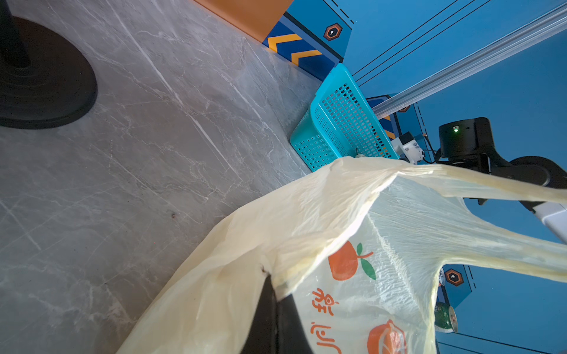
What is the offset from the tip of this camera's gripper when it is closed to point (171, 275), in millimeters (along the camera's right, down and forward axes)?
(-134, 69, 154)

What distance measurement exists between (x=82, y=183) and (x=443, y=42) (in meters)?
0.857

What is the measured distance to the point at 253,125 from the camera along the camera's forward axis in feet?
1.320

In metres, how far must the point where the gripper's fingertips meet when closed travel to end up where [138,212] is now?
0.228

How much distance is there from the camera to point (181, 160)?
29.5 cm

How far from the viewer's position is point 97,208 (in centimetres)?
22.3

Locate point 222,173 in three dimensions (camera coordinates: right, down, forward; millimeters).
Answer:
(-92, -2, 331)

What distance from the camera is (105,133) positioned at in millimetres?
246

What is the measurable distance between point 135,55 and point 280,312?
372mm

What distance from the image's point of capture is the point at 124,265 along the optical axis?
0.737 ft

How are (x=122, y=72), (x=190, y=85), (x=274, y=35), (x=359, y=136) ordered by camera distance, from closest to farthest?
(x=122, y=72) < (x=190, y=85) < (x=274, y=35) < (x=359, y=136)

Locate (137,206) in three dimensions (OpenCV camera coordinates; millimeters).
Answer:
(-174, 37, 247)

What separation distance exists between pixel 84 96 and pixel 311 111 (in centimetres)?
32.0

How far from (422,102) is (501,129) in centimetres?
23.9

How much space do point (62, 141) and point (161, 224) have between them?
5.30 inches

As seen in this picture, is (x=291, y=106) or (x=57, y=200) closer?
(x=57, y=200)

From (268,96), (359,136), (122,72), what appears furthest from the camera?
(359,136)

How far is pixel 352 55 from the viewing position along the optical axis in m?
0.591

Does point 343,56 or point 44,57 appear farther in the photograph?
point 343,56

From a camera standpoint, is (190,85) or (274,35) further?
(274,35)

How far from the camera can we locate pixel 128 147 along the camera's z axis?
0.841 feet

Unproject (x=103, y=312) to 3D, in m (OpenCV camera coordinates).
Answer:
(-0.181, 0.134, 0.205)

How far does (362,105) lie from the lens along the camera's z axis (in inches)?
21.40

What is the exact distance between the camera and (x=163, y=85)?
30.6cm

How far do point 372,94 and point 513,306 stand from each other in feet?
2.384

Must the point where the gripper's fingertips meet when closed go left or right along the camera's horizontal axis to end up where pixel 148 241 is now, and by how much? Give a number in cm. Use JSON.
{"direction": "left", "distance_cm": 15.9}

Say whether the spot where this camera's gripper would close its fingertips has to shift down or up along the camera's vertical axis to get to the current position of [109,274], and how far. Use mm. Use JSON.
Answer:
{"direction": "down", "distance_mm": 52}
